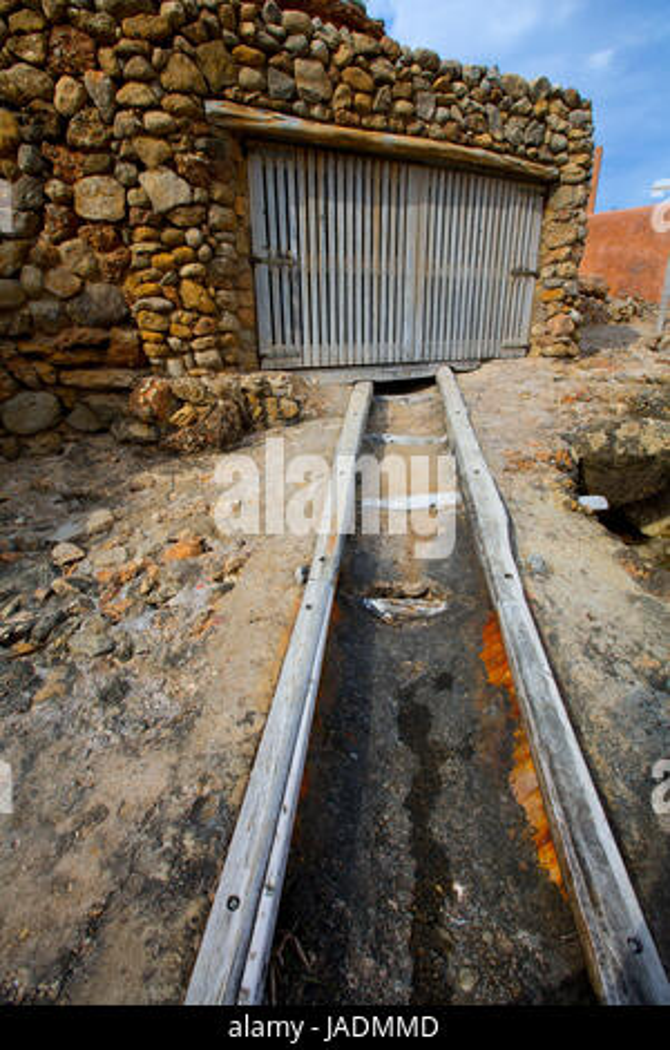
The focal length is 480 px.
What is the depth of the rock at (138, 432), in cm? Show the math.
Opposite edges: (112, 428), (158, 436)
Actual span ~ 38.2 cm
Apparent span = sqrt((158 - 112)**2 + (436 - 428)**2) = 47 px
Distance = focal length * actual span / apparent span = 480 * 38.2 / 47 = 390.1 cm
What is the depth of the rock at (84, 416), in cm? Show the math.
Opposite edges: (66, 423), (102, 423)
Actual span ~ 30.6 cm
Apparent span = 102 - 66 = 36 px
Distance = focal length * actual span / apparent span = 480 * 30.6 / 36 = 408.0 cm
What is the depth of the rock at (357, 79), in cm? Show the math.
Opposite edges: (342, 71), (374, 88)
Actual span ~ 32.7 cm
Apparent span = sqrt((374 - 342)**2 + (88 - 71)**2) = 36 px
Distance = focal length * actual span / apparent span = 480 * 32.7 / 36 = 436.0 cm
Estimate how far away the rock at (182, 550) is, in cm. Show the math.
Opposite edges: (164, 553), (204, 544)
Actual span ~ 23.0 cm
Apparent span = sqrt((204 - 164)**2 + (553 - 544)**2) = 41 px
Distance = focal length * actual span / apparent span = 480 * 23.0 / 41 = 269.3 cm
